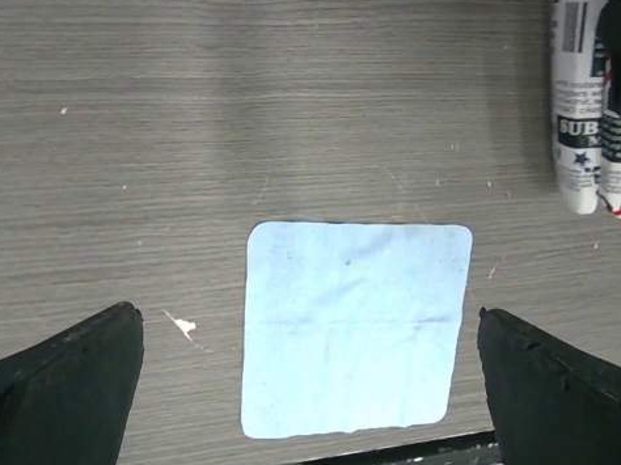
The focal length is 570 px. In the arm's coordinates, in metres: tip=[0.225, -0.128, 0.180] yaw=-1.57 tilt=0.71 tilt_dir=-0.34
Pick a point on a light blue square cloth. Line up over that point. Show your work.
Light blue square cloth: at (353, 325)
Spot straight below the gripper: (227, 219)
Gap right in the picture ≈ 0.074 m
Gap up in the picture ≈ -0.068 m
Picture right, in the arm's axes = (cos(yaw), sin(yaw)) = (cos(-1.57), sin(-1.57)) = (0.001, -1.000)
Picture up, in the arm's axes = (-sin(yaw), cos(yaw)) = (1.000, 0.001)
Move = gap right * picture right + gap up * picture up = 0.074 * (0.001, -1.000) + (-0.068) * (1.000, 0.001) = (-0.068, -0.074) m
Target = tip + move = (0.225, -0.128) + (-0.068, -0.074) = (0.157, -0.202) m
Length of the move = sqrt((-0.068)^2 + (-0.074)^2) = 0.100 m
Already lined up (within 0.02 m)? 0.100 >= 0.02, so no
